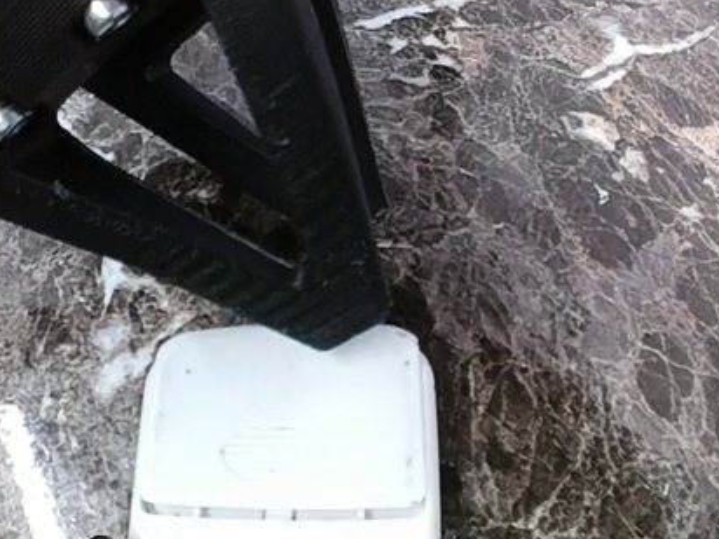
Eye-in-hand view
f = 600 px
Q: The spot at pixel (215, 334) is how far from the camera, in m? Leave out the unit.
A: 0.110
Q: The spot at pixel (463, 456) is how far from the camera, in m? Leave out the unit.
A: 0.113
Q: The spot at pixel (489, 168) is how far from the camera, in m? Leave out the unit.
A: 0.148
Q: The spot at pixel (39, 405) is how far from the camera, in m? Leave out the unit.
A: 0.120
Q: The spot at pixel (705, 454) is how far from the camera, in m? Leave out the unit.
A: 0.110
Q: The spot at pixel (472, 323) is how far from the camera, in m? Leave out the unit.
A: 0.128
